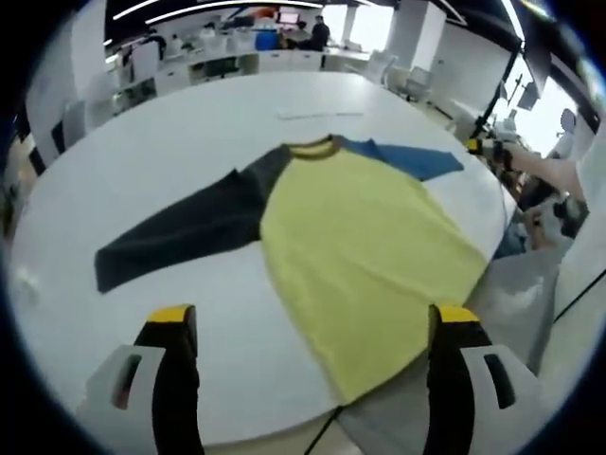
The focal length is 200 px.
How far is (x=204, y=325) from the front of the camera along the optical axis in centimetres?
19.1

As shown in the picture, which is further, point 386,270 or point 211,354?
point 386,270

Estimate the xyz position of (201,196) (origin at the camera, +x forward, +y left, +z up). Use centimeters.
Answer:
(29.6, 18.2, 4.2)

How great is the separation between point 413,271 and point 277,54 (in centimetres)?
245.4

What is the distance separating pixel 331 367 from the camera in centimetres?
18.2

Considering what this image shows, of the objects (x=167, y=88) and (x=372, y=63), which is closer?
(x=167, y=88)

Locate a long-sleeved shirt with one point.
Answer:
(365, 245)

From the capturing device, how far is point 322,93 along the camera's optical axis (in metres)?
0.666

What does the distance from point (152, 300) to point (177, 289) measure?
45 mm

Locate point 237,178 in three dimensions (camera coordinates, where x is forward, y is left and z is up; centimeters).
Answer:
(32.3, 12.6, 7.4)

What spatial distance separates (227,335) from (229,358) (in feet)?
0.096

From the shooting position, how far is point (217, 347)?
0.179m

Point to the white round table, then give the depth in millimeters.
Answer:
[180, 142], 393 millimeters

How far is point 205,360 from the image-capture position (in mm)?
166

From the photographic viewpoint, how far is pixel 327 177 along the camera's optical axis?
35.9 centimetres

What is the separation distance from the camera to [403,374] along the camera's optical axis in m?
0.178

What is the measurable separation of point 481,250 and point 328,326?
361 millimetres

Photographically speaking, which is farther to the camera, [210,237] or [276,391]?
[210,237]

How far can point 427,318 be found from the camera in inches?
8.88
